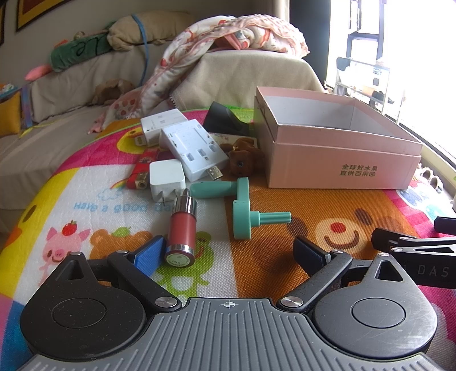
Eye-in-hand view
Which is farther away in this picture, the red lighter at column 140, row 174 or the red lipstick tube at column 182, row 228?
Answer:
red lighter
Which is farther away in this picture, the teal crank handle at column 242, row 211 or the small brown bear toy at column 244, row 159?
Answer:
small brown bear toy
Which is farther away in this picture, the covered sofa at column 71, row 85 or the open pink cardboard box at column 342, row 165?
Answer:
covered sofa
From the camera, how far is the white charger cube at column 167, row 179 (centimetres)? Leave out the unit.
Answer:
19.5
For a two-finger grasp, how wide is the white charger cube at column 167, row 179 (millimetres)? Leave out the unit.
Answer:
34
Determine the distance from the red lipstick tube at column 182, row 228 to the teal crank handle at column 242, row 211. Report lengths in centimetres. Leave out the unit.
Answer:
4.5
